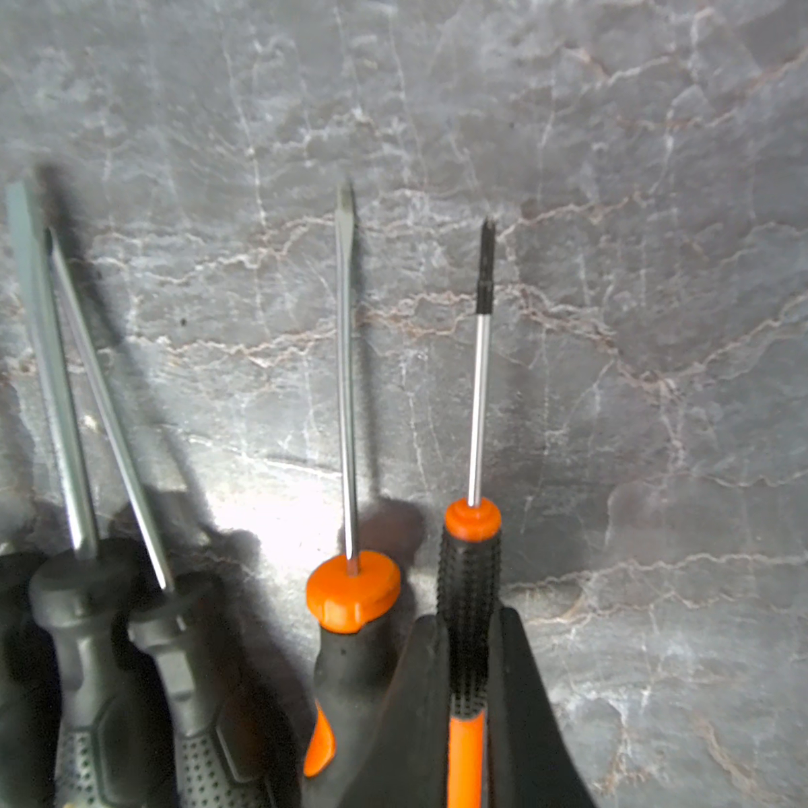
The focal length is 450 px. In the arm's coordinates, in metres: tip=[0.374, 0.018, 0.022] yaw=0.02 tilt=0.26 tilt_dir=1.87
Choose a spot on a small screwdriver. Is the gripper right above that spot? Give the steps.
Small screwdriver: pixel (470, 536)
Spot straight below the gripper: (466, 649)
Error right in the image ~ 0.001 m
Error up in the image ~ 0.028 m
Image right, in the arm's axes = (cos(yaw), sin(yaw)) = (cos(0.02), sin(0.02)) = (1.000, 0.020)
Image up, in the arm's axes = (-sin(yaw), cos(yaw)) = (-0.020, 1.000)
Move = error right * image right + error up * image up = 0.001 * (1.000, 0.020) + 0.028 * (-0.020, 1.000) = (0.000, 0.028) m
Goal = tip + move = (0.374, 0.018) + (0.000, 0.028) = (0.374, 0.046) m
Distance to move = sqrt(0.000**2 + 0.028**2) = 0.028 m
Lined up (within 0.02 m)? 0.028 >= 0.02, so no
